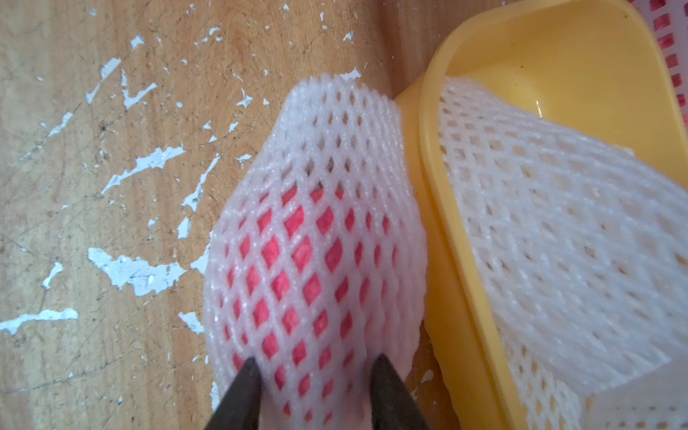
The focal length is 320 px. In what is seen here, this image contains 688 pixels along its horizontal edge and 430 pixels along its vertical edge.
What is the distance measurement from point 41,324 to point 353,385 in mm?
129

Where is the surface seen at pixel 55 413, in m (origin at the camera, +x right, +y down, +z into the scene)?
(-0.117, 0.075, 0.122)

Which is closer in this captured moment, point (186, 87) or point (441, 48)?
point (441, 48)

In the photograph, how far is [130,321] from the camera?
13.3cm

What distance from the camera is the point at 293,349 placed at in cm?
8.3

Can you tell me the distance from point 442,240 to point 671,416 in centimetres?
10.6

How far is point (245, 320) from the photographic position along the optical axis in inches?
3.43

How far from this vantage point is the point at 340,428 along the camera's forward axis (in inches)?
3.50

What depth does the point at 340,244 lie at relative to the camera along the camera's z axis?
0.289 feet

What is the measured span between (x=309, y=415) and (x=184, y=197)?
10.4 cm

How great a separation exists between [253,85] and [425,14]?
0.123 meters

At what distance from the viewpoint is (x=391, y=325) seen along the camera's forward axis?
3.89 inches

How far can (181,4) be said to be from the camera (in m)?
0.142

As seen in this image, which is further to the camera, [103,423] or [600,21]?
[600,21]

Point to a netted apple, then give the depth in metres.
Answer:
(315, 250), 0.085 metres

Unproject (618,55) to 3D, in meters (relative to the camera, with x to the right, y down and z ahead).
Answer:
(0.152, -0.083, 0.184)

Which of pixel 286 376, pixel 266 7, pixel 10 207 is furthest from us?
pixel 266 7

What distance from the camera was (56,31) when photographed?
122mm
